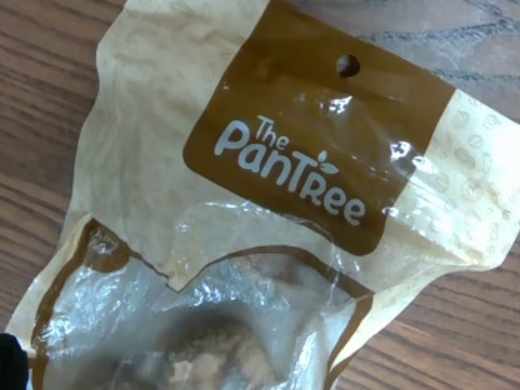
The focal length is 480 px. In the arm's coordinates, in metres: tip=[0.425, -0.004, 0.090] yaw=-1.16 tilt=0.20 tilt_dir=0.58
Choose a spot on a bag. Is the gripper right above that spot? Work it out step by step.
Bag: pixel (301, 181)
Going straight down, the gripper lands at: (276, 242)
Offset right in the image ≈ 0.008 m
Offset up in the image ≈ 0.021 m
Image right, in the arm's axes = (cos(yaw), sin(yaw)) = (cos(-1.16), sin(-1.16)) = (0.399, -0.917)
Image up, in the arm's axes = (-sin(yaw), cos(yaw)) = (0.917, 0.399)
Move = offset right × image right + offset up × image up = 0.008 × (0.399, -0.917) + 0.021 × (0.917, 0.399) = (0.022, 0.001) m
Goal = tip + move = (0.425, -0.004) + (0.022, 0.001) = (0.447, -0.003) m
Length of the move = √(0.022² + 0.001²) = 0.022 m
Lined up (within 0.02 m)? 0.022 ≥ 0.02, so no
